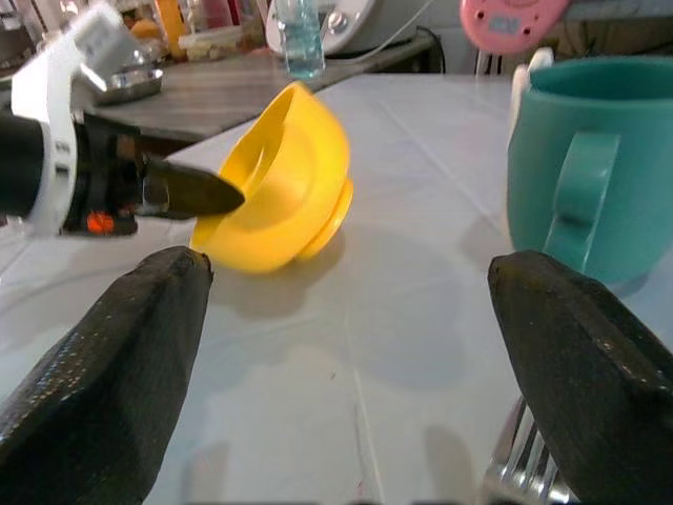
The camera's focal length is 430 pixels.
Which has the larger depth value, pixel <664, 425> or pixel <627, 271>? pixel <627, 271>
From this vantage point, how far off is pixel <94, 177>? 189 millimeters
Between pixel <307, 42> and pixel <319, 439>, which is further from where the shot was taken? pixel <307, 42>
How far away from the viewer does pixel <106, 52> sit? 199 millimeters
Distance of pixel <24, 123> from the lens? 173 millimeters
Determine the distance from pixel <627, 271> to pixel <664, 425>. 160 millimeters
